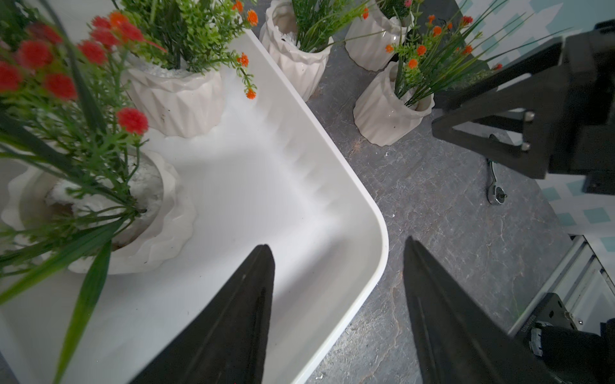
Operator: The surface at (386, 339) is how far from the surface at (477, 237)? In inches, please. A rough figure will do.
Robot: 9 inches
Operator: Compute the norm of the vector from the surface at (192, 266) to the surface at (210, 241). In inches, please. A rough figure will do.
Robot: 1 inch
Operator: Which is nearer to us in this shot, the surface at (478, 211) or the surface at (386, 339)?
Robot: the surface at (386, 339)
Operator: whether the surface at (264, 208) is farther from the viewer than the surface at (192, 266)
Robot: yep
